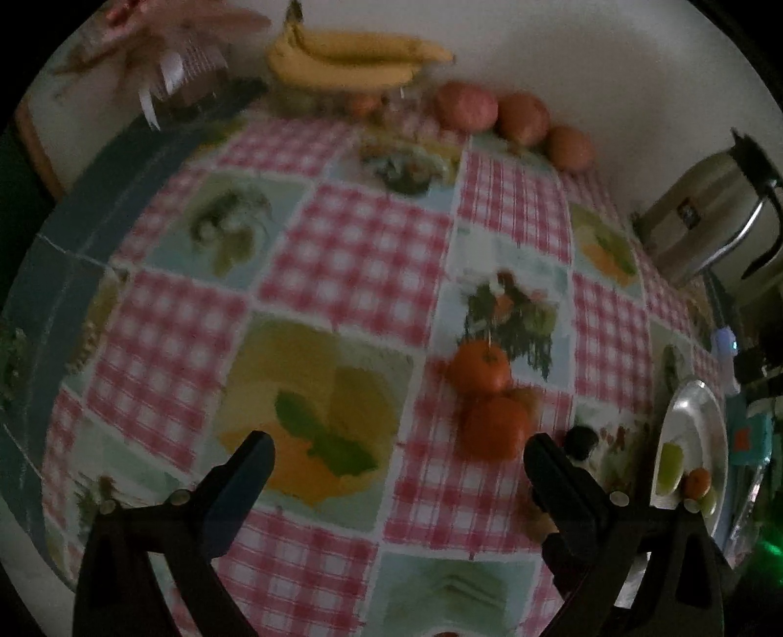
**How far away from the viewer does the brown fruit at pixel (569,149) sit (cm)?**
I'd say 28.3 centimetres.

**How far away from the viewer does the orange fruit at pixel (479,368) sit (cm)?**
I'd say 16.8 centimetres.

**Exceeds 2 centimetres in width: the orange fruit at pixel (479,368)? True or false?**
True

